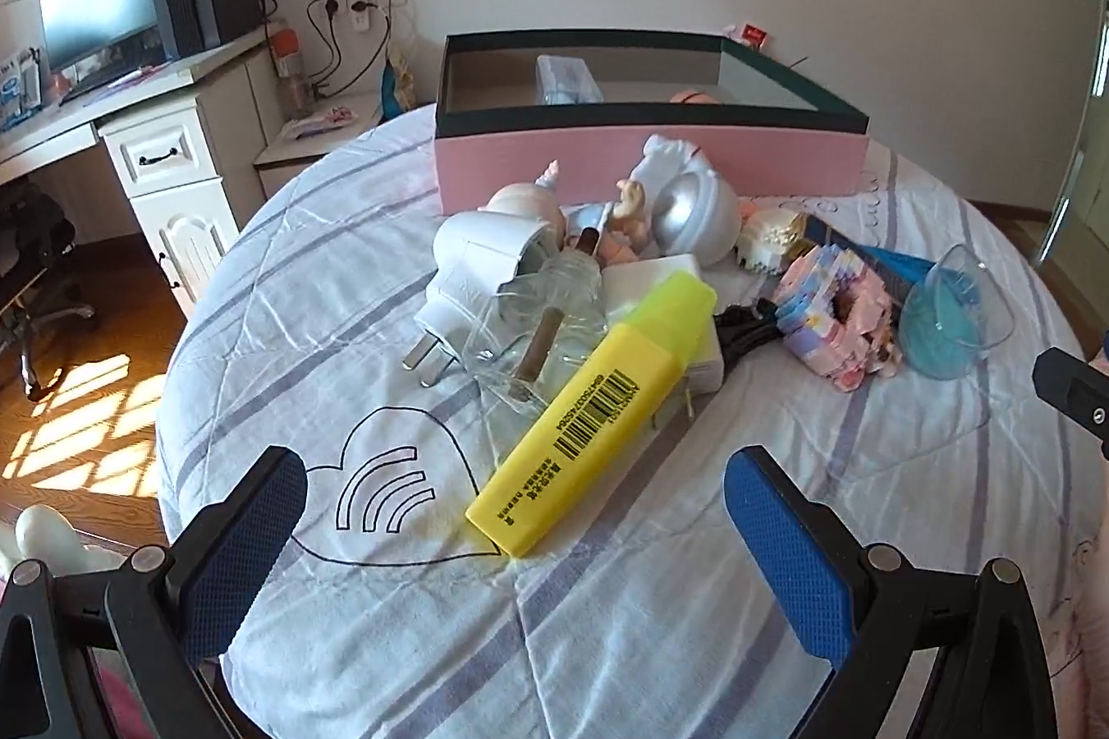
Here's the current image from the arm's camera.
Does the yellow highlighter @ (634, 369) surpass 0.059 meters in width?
No.
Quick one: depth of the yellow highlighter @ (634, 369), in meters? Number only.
0.143
